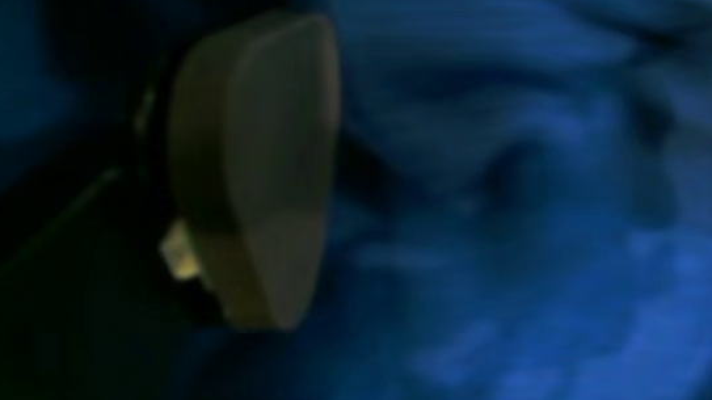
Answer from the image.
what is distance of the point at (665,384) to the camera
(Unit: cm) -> 18.1
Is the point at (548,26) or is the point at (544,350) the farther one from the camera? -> point at (544,350)
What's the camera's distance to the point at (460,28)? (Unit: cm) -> 12.8
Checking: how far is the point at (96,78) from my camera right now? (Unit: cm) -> 12.7
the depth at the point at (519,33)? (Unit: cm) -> 13.5
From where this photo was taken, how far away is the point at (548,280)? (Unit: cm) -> 16.5
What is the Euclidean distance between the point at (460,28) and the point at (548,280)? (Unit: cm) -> 6.7
